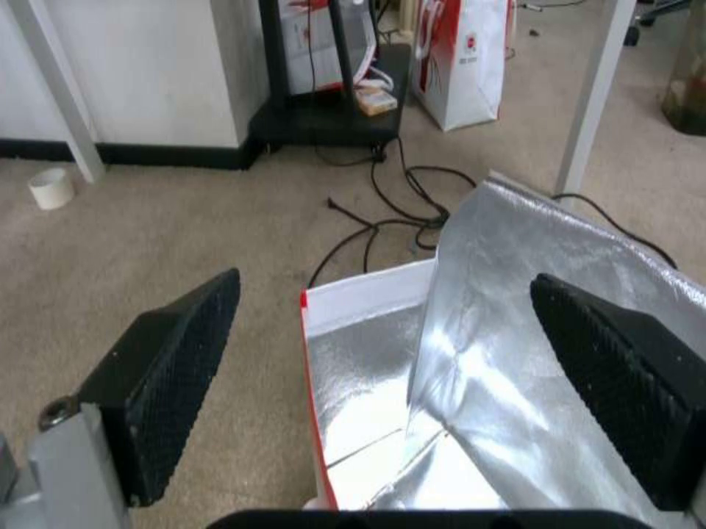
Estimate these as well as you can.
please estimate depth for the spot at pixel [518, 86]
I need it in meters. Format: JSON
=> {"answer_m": 1.31}
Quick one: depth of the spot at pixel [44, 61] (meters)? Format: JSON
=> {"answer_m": 0.84}
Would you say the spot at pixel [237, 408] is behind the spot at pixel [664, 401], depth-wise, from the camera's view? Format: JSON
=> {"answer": true}
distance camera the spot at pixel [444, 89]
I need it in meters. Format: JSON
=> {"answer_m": 1.04}
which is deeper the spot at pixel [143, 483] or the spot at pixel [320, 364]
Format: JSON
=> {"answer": "spot at pixel [320, 364]"}
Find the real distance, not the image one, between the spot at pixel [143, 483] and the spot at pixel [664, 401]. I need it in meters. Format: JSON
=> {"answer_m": 0.11}
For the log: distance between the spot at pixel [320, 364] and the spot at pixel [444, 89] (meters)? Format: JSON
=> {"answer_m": 0.94}
